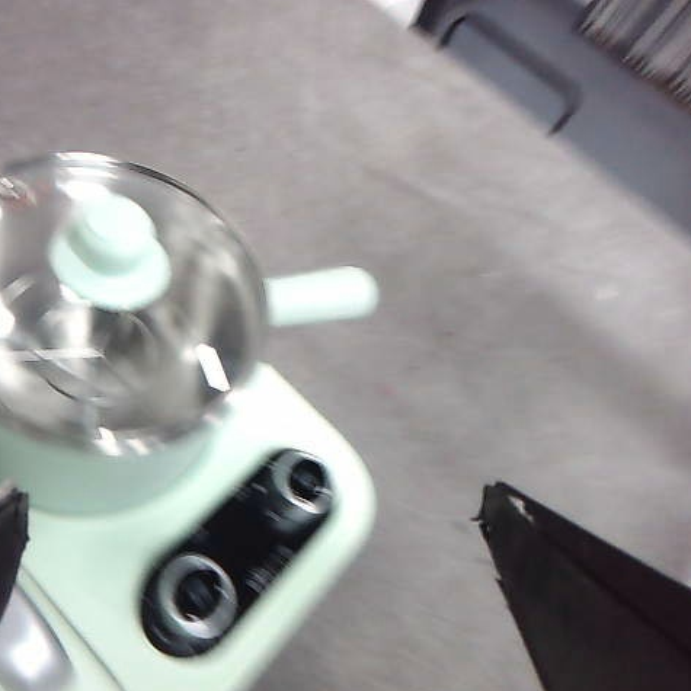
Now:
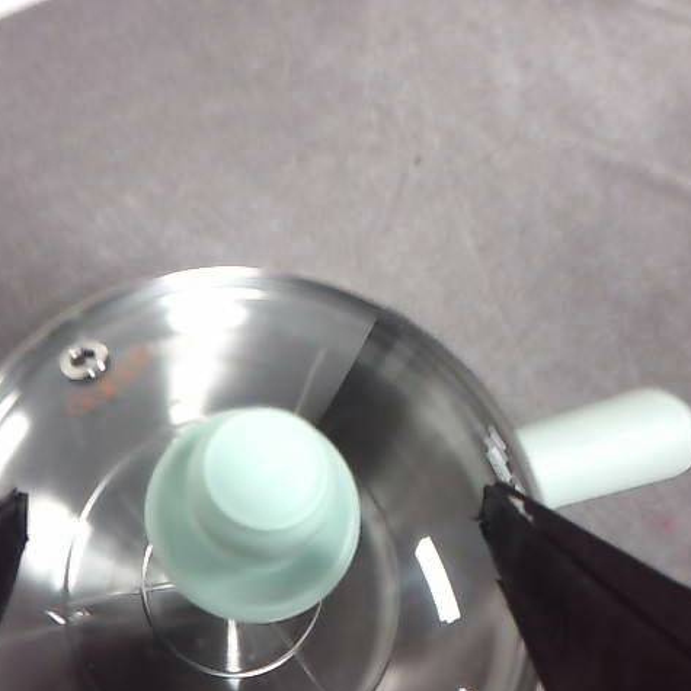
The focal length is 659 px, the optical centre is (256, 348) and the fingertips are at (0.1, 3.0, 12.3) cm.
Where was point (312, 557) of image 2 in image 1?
[140, 271]
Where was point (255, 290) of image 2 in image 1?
[115, 170]
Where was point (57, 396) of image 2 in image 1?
out of view
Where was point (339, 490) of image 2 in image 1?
[155, 243]
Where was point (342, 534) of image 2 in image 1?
[157, 267]
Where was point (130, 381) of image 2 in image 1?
[38, 205]
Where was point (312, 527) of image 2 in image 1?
[140, 251]
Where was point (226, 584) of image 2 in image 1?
[92, 283]
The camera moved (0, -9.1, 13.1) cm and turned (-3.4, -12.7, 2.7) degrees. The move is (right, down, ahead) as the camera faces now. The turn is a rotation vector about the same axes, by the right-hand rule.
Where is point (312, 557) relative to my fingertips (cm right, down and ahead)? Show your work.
Same point in image 1: (140, 271)
Lens distortion: small
With the camera's turn undone = (140, 271) rotated by (3.4, 12.7, -2.7) degrees = (283, 234)
Disparity in y = 234 - 557 = -323 px
Pixels from centre = 234 - 348 = -114 px
Depth = (focal length × move down - pixels from centre × move ahead) / disparity = (659 × (-9.1) - (-114) × 13.1) / (-323) = (-5996.9 - (-1493.4)) / (-323) = -4503.5 / (-323) = 13.9 cm
Right of the camera = (x - centre x) × depth / focal length = (312 - 256) × 13.9 / 659 = 1.2 cm
Down from the camera = (y - centre y) × depth / focal length = (557 - 348) × 13.9 / 659 = 4.4 cm
From the fingertips = (right, down, depth) - fingertips = (1.2, 4.4, 13.9) - (0.1, 3.0, 12.3) = (1.1, 1.4, 1.6) cm
If I closed now, would that point be between the fingertips? no
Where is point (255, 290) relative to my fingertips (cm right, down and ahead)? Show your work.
Same point in image 1: (115, 170)
Lens distortion: small
With the camera's turn undone = (115, 170) rotated by (3.4, 12.7, -2.7) degrees = (253, 135)
Disparity in y = 135 - 290 = -155 px
Pixels from centre = 135 - 348 = -213 px
Depth = (focal length × move down - pixels from centre × move ahead) / disparity = (659 × (-9.1) - (-213) × 13.1) / (-155) = (-5996.9 - (-2790.3)) / (-155) = -3206.6 / (-155) = 20.7 cm
Right of the camera = (x - centre x) × depth / focal length = (255 - 256) × 20.7 / 659 = 0.0 cm
Down from the camera = (y - centre y) × depth / focal length = (290 - 348) × 20.7 / 659 = -1.8 cm
From the fingertips = (right, down, depth) - fingertips = (0.0, -1.8, 20.7) - (0.1, 3.0, 12.3) = (-0.1, -4.8, 8.4) cm
If I closed now, would that point be between the fingertips? no
